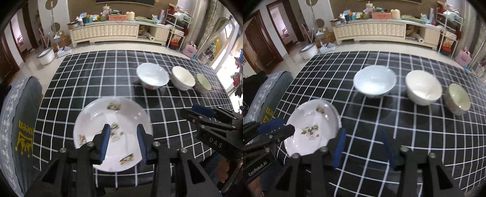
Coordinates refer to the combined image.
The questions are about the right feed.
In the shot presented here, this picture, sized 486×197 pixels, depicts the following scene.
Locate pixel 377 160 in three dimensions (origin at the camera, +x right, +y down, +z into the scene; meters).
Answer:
(0.032, 0.146, 0.198)

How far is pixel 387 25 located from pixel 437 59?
914mm

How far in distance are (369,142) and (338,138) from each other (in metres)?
0.16

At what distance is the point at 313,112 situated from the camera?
26.5 centimetres

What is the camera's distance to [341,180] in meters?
0.17

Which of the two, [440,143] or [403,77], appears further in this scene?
[403,77]

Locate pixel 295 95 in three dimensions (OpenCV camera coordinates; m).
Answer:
(-0.308, -0.020, 0.360)

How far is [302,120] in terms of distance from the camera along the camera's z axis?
0.848 feet

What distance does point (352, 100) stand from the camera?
30.5 centimetres

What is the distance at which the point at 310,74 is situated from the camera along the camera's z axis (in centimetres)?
42.5

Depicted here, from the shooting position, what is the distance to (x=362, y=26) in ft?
4.07

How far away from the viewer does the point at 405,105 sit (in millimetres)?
272

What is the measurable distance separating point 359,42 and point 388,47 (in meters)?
0.52

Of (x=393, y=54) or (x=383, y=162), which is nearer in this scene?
(x=383, y=162)

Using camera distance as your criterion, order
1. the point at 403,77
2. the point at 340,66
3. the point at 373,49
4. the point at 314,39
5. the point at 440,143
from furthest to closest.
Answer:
the point at 314,39
the point at 373,49
the point at 340,66
the point at 403,77
the point at 440,143

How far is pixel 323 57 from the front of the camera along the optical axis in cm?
49.6

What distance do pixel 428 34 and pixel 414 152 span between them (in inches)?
67.70
